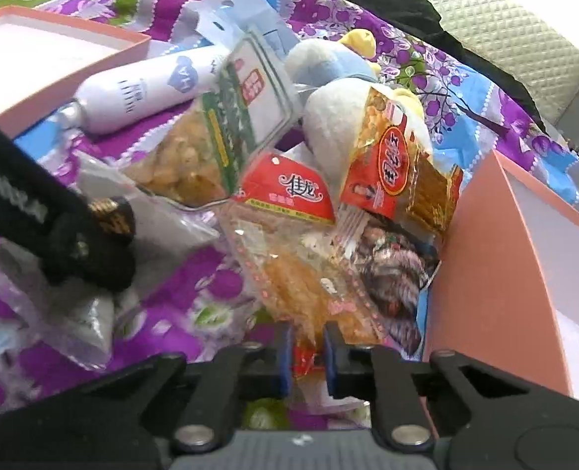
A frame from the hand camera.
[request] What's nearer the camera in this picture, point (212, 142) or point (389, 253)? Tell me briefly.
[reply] Of point (212, 142) and point (389, 253), the lower depth value goes to point (212, 142).
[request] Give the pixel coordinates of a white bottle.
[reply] (144, 93)
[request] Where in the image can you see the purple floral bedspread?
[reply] (179, 302)
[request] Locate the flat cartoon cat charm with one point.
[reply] This photo doesn't show any flat cartoon cat charm.
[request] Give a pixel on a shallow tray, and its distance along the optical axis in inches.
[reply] (25, 53), 14.0 in
